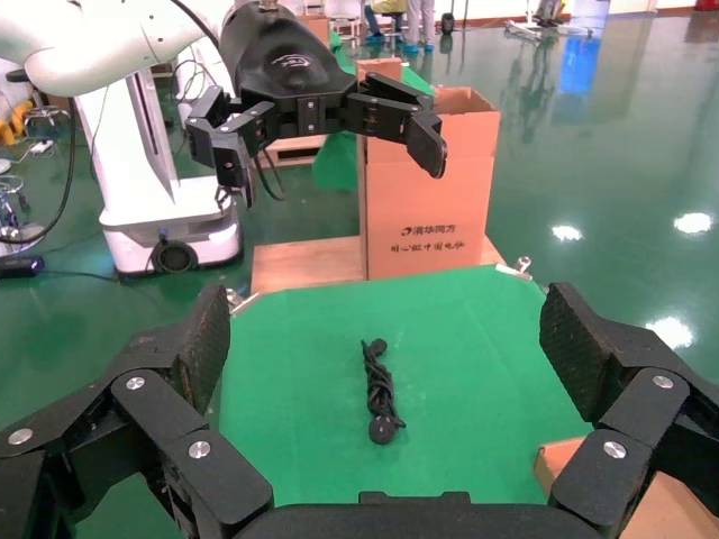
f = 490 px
Operator: Farther one, the wooden board at (309, 261) or point (534, 34)?
Robot: point (534, 34)
Operator: What's the camera depth reading for point (655, 245)? (Unit: feet) Digits only.
Robot: 6.8
Operator: Along the viewing direction, how far away is point (74, 224)? (Unit: feet) Digits only.
Robot: 8.5
Operator: Please give distance of point (694, 328) from point (343, 374). (Unit: feet) Digits only.
Robot: 4.8
